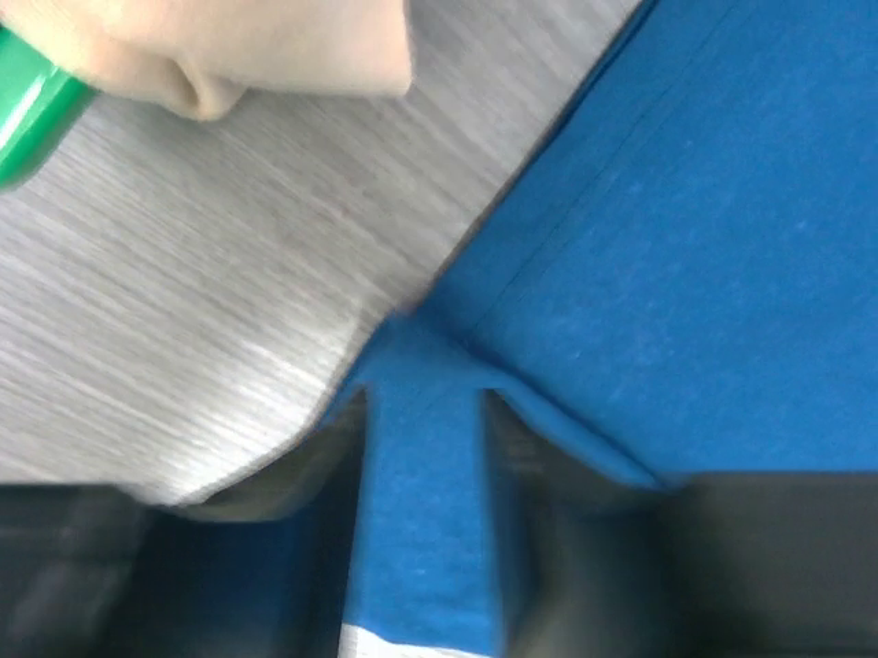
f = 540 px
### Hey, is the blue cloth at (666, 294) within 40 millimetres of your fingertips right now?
no

